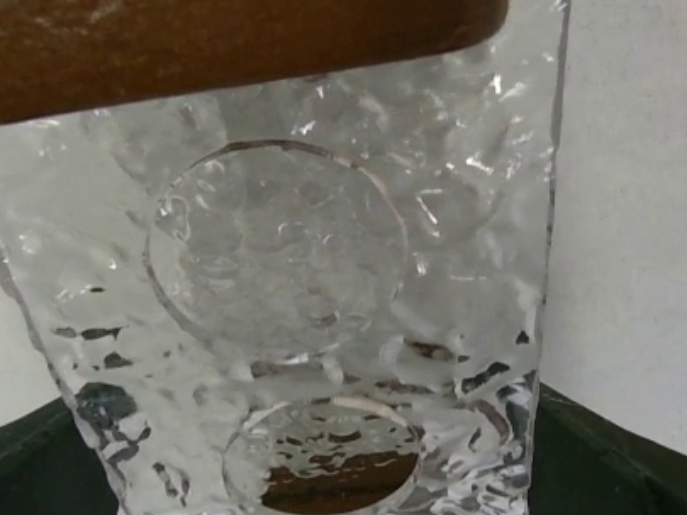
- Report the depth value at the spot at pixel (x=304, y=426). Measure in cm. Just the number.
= 9.7
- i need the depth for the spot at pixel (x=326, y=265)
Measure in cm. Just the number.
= 8.4
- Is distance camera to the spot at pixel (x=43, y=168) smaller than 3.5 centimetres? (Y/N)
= N
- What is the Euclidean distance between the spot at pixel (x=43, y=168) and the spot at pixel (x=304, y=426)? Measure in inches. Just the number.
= 2.0
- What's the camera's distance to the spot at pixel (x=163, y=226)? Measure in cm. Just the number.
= 7.9
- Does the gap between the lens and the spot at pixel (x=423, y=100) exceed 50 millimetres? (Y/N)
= Y
